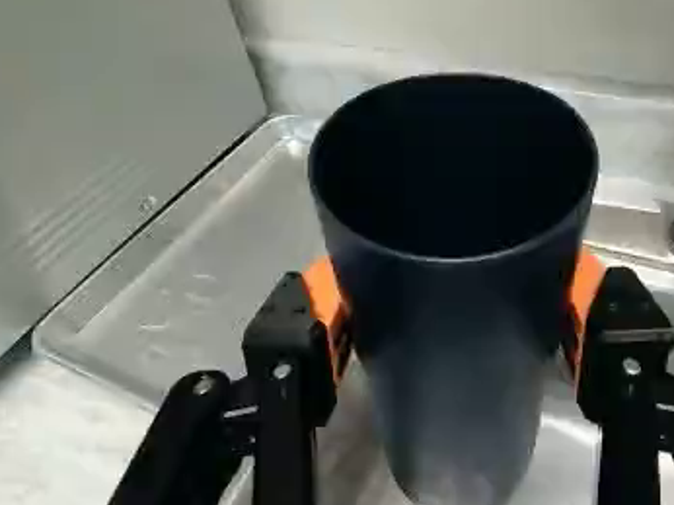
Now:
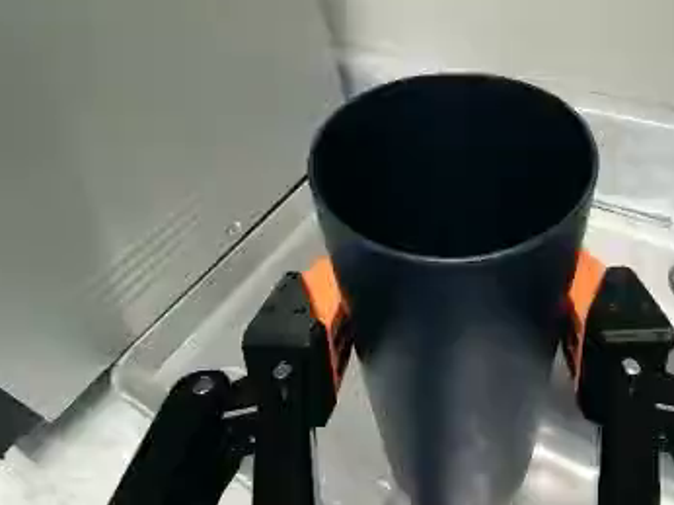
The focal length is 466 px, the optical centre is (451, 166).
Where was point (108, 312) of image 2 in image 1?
[24, 278]
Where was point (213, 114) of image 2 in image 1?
[117, 94]
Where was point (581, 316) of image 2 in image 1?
on the gripper
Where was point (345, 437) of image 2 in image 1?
hidden
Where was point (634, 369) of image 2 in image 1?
on the gripper
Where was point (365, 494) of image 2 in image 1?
hidden
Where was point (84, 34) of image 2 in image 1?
out of view
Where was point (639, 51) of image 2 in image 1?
[512, 22]
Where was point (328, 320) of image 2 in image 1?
on the gripper
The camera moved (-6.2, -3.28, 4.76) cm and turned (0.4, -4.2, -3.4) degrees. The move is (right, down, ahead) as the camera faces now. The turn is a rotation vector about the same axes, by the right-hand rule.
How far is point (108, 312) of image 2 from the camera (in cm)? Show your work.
In image 1: (24, 278)
Lens distortion: small
With the camera's turn undone = (24, 278) rotated by (-0.4, 4.2, 3.4) degrees = (77, 251)
Disparity in y = 251 - 312 = -61 px
Pixels from centre = 251 - 166 = 85 px
Depth = (focal length * move down - pixels from centre * move ahead) / disparity = (466 * (-3.28) - 85 * 4.76) / (-61) = (-1528.48 - 404.6) / (-61) = -1933.08 / (-61) = 31.7 cm
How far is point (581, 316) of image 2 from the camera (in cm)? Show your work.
In image 1: it moves with the camera, so can't triangulate
Depth by eye ~ 13.7 cm
